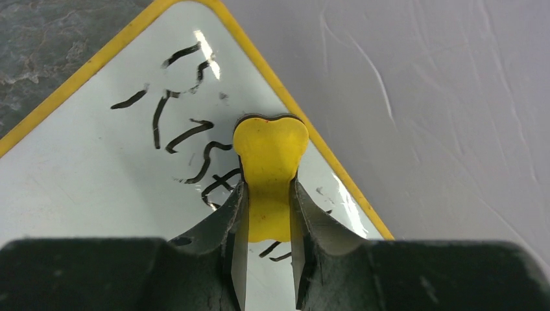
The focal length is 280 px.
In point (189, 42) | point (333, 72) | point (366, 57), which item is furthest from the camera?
point (333, 72)

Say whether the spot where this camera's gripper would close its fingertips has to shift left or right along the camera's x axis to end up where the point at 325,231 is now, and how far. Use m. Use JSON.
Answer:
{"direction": "right", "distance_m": 0.017}

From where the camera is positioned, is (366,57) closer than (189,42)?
No

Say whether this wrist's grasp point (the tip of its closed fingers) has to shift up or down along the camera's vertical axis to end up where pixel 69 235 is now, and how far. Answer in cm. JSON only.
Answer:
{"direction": "down", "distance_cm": 2.7}

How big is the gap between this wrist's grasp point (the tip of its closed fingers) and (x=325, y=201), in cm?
4.0

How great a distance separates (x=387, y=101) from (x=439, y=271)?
201 millimetres

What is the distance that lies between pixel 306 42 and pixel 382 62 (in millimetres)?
69

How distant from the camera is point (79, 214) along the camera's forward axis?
150 mm

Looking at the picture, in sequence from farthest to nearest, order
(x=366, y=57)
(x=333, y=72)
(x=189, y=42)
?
(x=333, y=72) > (x=366, y=57) > (x=189, y=42)

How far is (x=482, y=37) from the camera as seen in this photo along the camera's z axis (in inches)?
6.26

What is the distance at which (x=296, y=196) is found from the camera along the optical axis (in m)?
0.120

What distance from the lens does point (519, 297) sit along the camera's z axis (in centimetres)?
3.1

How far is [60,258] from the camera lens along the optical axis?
3.3 centimetres

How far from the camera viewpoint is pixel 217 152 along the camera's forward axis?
15.2 cm

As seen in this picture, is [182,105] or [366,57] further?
[366,57]

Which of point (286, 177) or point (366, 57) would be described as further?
point (366, 57)

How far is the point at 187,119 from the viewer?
5.66 inches

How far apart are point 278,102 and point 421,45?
0.358ft

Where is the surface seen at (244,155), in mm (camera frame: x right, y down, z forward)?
(-14, 0, 135)

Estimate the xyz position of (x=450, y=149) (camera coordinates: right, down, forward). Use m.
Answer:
(0.125, -0.005, 0.197)

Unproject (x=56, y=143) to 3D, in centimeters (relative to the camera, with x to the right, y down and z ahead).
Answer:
(-10.9, -0.7, 13.9)

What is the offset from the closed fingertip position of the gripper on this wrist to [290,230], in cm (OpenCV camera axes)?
(1.1, 2.4, 0.2)

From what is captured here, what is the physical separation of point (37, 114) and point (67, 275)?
146mm

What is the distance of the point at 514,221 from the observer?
0.188m

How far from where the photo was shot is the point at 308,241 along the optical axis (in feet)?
0.251

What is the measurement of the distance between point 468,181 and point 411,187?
0.042 m

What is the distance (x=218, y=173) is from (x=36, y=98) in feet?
0.553
